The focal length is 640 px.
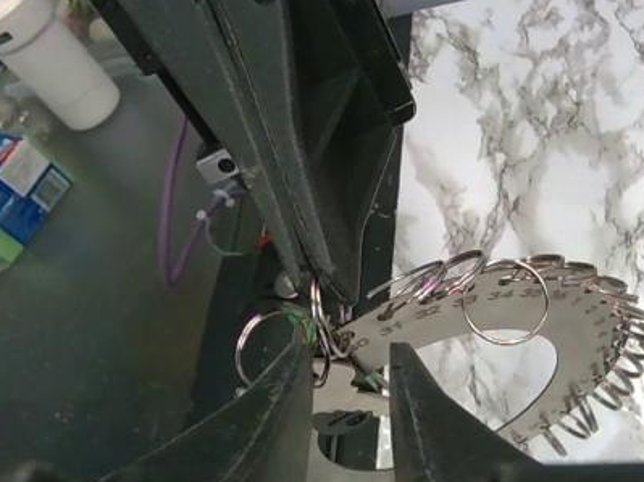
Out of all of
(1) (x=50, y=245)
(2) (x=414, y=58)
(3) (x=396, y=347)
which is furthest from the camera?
(1) (x=50, y=245)

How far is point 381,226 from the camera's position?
549mm

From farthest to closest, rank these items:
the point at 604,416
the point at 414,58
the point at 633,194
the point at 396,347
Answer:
the point at 414,58 → the point at 633,194 → the point at 604,416 → the point at 396,347

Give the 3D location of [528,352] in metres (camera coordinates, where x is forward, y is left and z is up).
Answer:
(0.433, -0.146, -0.078)

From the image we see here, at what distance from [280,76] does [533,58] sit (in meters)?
0.499

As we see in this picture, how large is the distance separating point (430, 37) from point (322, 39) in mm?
511

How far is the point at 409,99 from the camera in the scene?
8.17 inches

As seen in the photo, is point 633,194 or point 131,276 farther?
point 131,276

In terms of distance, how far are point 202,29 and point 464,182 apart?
404 mm

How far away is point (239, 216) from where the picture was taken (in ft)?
2.022

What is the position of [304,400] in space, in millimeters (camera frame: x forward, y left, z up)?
(124, 3, -31)

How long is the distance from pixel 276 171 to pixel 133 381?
44.5cm

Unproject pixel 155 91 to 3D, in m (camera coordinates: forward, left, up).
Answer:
(0.788, 0.198, 0.179)

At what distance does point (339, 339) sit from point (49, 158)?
643 millimetres

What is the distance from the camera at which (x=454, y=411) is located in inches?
3.76

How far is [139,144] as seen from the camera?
2.426ft

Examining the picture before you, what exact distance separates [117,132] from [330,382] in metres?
0.670

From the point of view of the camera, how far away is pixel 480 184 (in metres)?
0.532

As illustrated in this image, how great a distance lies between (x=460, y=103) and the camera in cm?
59.3

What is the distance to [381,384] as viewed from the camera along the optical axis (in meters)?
0.169

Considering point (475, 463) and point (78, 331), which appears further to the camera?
point (78, 331)

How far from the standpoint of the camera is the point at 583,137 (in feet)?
1.701

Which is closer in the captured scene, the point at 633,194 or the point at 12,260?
the point at 633,194
